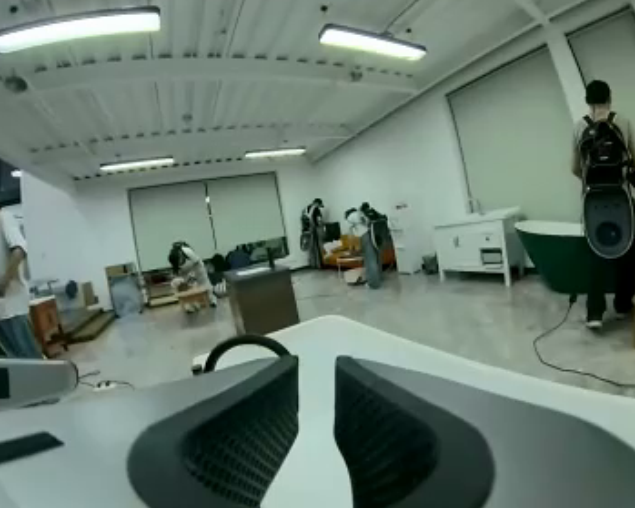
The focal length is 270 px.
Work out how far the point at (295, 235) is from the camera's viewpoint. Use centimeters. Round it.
630
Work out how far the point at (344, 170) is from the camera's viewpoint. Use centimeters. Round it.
572
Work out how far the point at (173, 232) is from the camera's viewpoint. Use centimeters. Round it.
542
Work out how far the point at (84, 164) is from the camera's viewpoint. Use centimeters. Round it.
390
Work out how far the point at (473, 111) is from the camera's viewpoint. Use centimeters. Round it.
305
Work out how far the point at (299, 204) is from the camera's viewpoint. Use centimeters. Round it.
634
